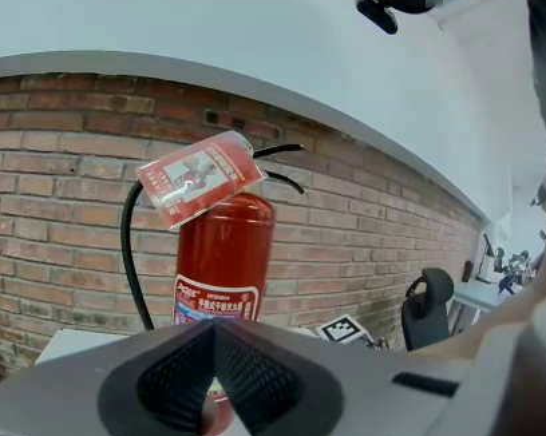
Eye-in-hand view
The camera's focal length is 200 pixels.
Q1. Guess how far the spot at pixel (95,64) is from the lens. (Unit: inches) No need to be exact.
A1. It's roughly 10 in from the lens.

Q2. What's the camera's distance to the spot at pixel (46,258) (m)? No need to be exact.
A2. 0.30 m, roughly.

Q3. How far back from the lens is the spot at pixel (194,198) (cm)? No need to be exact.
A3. Around 20 cm.

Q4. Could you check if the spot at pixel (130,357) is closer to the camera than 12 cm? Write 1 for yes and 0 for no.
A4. 1

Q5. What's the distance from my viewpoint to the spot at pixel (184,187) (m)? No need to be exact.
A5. About 0.20 m.

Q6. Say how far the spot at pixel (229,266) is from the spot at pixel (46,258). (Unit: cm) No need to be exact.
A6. About 52 cm apart.

